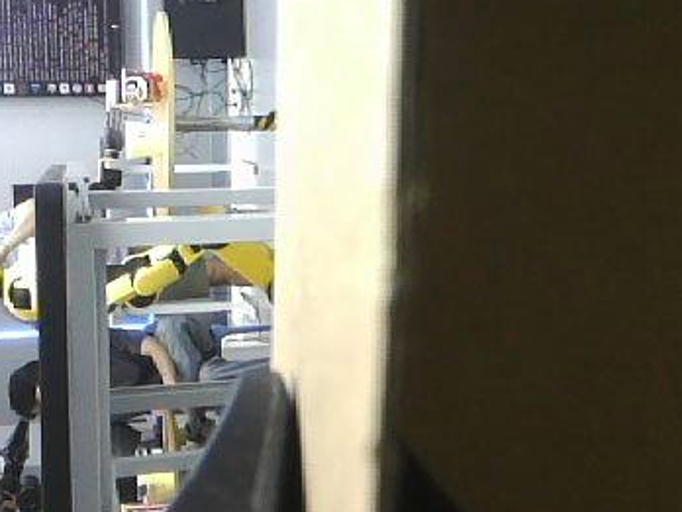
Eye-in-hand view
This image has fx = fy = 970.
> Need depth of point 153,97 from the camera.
3.49 meters or so.
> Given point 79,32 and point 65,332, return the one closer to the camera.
Point 65,332, it seems.
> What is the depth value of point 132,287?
That's 3.50 meters.
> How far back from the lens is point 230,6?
Around 6.93 meters.
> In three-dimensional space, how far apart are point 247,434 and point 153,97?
It comes to 3.50 meters.
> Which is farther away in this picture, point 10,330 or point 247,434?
Point 10,330 is farther.
